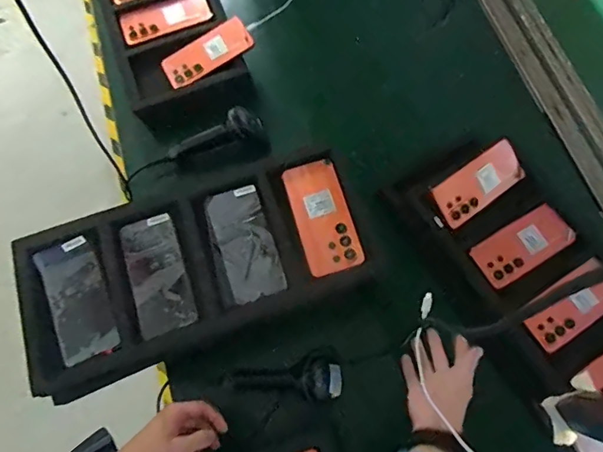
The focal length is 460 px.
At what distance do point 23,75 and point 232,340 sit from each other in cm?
166.0

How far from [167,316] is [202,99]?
0.407 m

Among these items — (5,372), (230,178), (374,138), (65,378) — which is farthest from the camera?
(5,372)

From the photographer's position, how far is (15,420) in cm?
167.3

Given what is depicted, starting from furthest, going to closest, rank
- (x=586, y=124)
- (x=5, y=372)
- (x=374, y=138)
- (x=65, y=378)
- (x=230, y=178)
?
(x=5, y=372) > (x=586, y=124) > (x=374, y=138) > (x=230, y=178) > (x=65, y=378)

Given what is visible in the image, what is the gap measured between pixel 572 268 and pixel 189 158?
2.204 ft

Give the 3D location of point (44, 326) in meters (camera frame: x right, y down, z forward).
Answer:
(-0.337, 0.133, 0.630)

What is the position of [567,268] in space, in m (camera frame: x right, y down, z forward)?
(0.435, 0.070, 0.726)

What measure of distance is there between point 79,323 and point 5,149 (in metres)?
1.486

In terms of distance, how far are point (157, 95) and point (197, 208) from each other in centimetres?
29.3

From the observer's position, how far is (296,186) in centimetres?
68.0

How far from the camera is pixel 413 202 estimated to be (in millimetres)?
750

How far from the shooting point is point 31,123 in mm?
1818

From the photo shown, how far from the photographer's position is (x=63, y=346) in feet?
2.027

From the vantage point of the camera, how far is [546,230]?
0.735 meters

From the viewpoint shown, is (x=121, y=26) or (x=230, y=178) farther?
(x=121, y=26)

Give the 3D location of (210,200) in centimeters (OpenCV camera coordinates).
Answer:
(-13.2, -3.6, 68.2)

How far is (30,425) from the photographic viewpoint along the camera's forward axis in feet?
5.564

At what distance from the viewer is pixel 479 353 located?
59.1 centimetres

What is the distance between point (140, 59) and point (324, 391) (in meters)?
0.682

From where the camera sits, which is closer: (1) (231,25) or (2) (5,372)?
(1) (231,25)

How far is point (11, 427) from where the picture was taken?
5.462 ft

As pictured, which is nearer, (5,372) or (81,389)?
(81,389)
